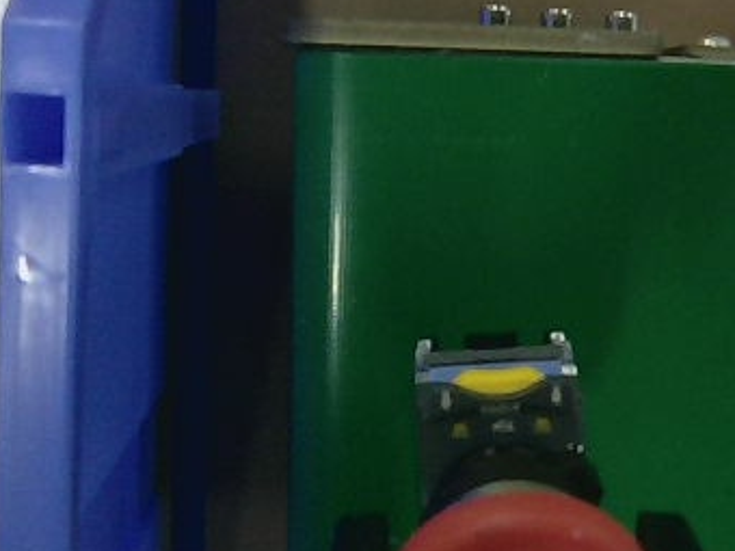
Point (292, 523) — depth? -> Approximately 22.2 cm.
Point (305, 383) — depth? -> Approximately 21.4 cm.
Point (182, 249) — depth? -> Approximately 27.7 cm.
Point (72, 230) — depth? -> Approximately 16.0 cm.
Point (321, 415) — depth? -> Approximately 21.4 cm.
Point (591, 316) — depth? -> Approximately 21.0 cm.
